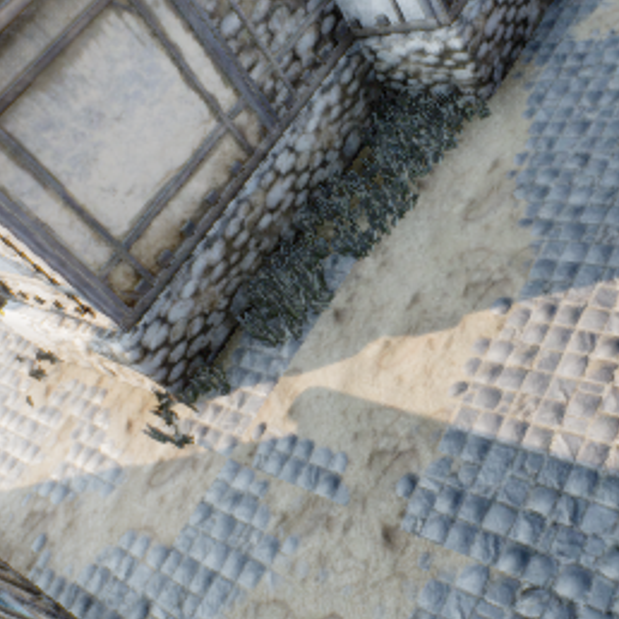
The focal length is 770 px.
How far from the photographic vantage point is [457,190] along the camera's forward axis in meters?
8.80

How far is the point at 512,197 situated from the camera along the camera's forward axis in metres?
8.22

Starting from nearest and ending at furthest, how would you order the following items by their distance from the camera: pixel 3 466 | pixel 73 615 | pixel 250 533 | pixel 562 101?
pixel 250 533 → pixel 73 615 → pixel 562 101 → pixel 3 466

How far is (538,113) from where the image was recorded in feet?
29.1

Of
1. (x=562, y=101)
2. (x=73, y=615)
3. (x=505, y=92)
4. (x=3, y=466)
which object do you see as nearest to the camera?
(x=73, y=615)

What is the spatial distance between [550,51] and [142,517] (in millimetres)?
7378

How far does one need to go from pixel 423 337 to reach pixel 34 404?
18.8 feet

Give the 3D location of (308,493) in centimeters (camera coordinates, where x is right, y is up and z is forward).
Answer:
(3, -172, 719)

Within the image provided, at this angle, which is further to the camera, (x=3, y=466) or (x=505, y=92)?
(x=3, y=466)

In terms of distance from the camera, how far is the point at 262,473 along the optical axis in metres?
7.66

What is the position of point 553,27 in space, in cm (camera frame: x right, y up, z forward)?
(325, 372, 985)

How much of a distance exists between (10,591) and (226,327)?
139 inches

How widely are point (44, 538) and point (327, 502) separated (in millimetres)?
3642

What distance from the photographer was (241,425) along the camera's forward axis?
8.27 meters

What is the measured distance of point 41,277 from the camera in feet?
28.7

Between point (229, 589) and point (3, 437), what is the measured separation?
4.89 metres

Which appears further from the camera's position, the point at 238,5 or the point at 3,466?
the point at 3,466

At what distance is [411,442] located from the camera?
6.90 m

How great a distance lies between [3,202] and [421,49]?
17.0 feet

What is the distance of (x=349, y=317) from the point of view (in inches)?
331

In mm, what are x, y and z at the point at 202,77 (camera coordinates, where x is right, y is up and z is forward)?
(-1135, 2586, 8836)

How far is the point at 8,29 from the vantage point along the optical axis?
6860mm

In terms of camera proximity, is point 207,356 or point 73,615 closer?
point 73,615
